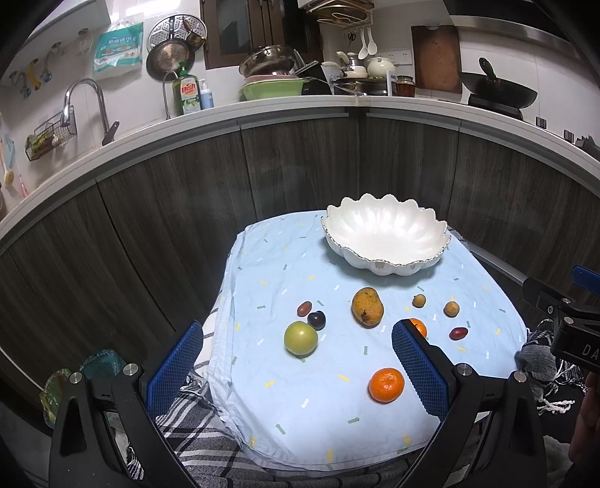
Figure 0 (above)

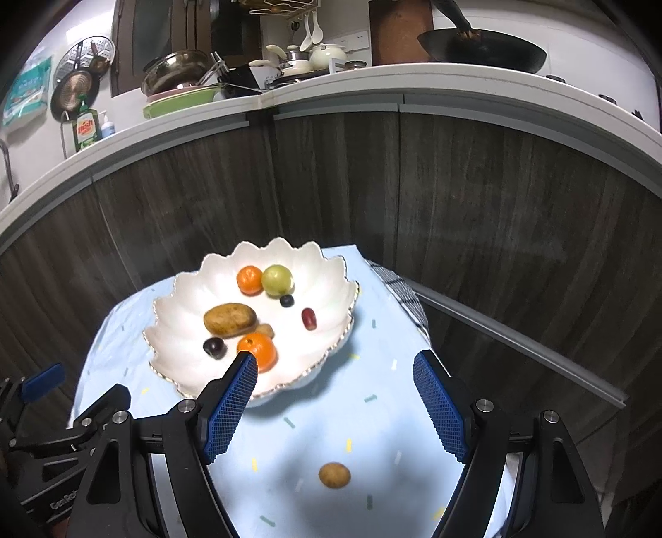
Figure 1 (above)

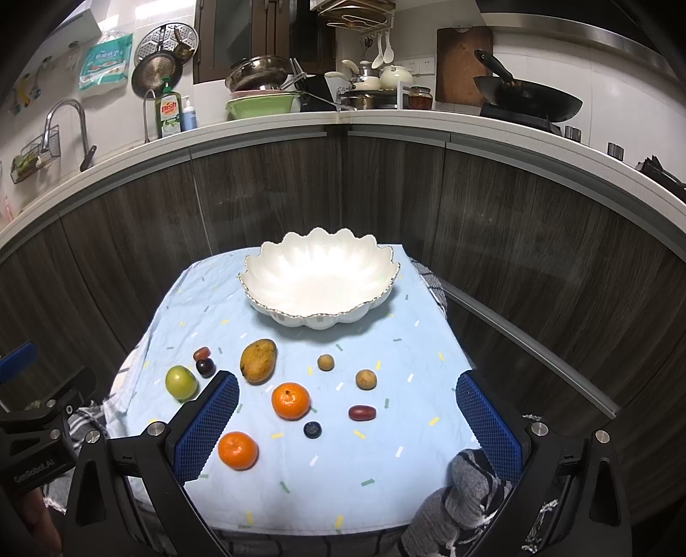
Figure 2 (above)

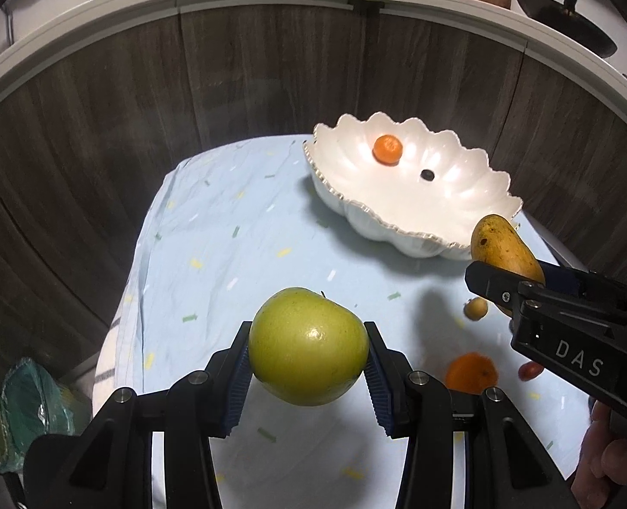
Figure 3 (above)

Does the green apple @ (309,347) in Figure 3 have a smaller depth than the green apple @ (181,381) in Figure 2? yep
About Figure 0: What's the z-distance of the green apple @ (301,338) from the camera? 29.5 centimetres
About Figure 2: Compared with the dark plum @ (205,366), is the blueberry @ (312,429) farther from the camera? nope
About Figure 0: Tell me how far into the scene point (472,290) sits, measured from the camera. 35.5 centimetres
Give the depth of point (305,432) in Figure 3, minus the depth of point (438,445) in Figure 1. -3.6 centimetres
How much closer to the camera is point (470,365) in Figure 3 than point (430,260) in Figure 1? 26.2 centimetres
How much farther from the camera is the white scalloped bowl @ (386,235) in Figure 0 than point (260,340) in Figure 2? 16.0 centimetres
